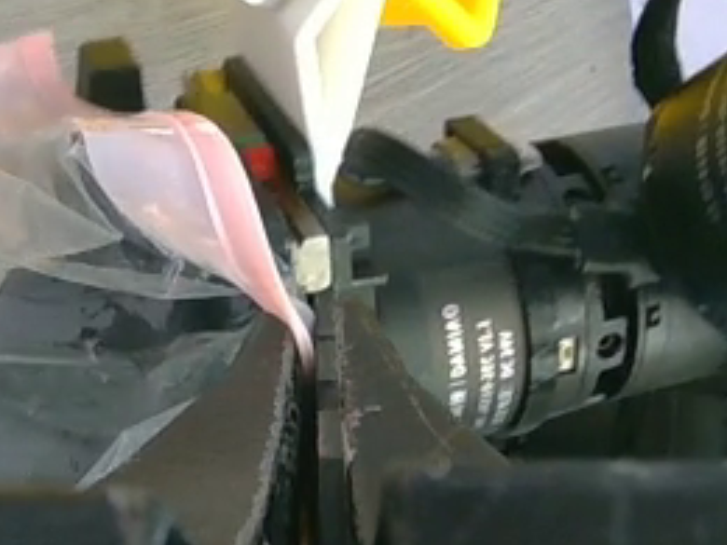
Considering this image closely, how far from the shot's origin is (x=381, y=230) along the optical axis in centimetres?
19.9

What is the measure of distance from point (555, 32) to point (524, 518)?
661mm

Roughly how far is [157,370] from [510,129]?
47.9 centimetres

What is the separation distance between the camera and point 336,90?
176 millimetres

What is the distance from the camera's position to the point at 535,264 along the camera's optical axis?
205 mm

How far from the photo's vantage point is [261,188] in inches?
6.87

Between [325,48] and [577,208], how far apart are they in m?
0.064

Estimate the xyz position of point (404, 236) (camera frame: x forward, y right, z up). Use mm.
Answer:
(199, 7, 7)

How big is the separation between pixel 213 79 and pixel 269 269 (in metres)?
0.079

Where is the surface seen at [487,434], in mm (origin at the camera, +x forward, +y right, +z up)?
(213, 24, -30)

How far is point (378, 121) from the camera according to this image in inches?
20.07

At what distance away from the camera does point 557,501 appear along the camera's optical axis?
0.035m

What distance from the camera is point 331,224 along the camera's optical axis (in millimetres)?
176

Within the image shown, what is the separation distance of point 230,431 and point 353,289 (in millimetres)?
92

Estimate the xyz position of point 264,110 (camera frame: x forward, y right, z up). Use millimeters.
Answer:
(184, -17, 28)

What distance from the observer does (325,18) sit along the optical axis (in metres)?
0.169

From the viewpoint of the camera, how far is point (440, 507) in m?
0.039

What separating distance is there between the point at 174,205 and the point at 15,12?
22.8 cm
